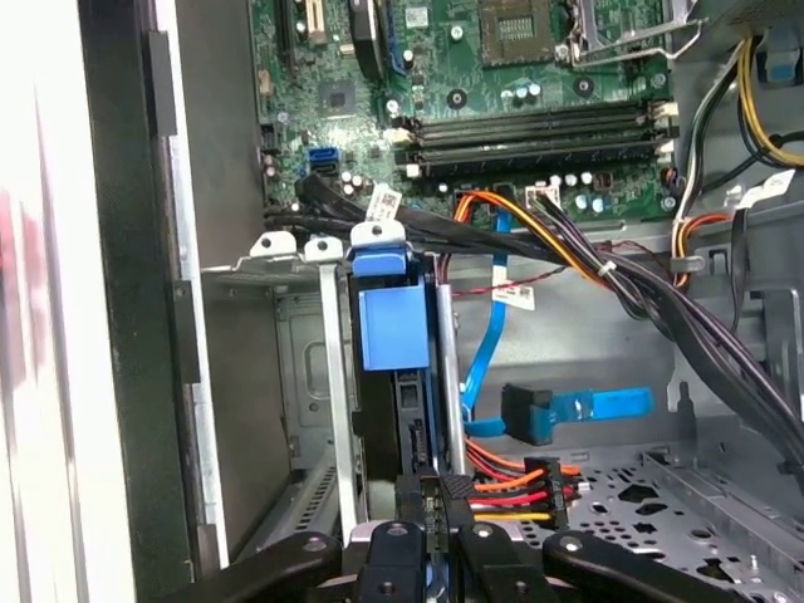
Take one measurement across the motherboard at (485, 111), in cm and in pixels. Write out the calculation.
Real size ≈ 23.6 cm
Endpoints: (259, 111), (672, 111)
Apparent size = 672 - 259 = 413 px
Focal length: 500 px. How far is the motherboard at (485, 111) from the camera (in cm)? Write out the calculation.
Distance from the camera = focal length · real size / apparent size = 500 · 23.6 / 413 = 28.6 cm
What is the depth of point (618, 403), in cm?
18.8
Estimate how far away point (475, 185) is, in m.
0.291
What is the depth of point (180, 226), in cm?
15.3
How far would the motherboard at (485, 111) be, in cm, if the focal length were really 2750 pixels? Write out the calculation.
Distance from the camera = focal length · real size / apparent size = 2750 · 23.6 / 413 = 157.1 cm
